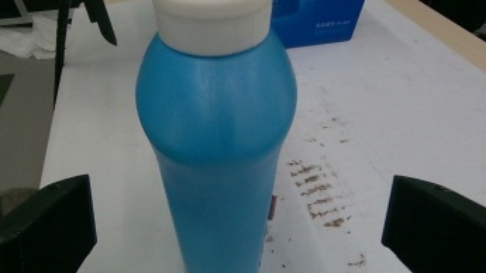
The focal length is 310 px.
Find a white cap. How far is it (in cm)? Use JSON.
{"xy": [206, 27], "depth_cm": 7.5}
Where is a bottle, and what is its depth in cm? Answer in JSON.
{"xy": [217, 87], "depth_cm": 8.1}
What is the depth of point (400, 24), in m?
0.44
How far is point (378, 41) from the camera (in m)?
0.41
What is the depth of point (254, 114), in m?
0.08
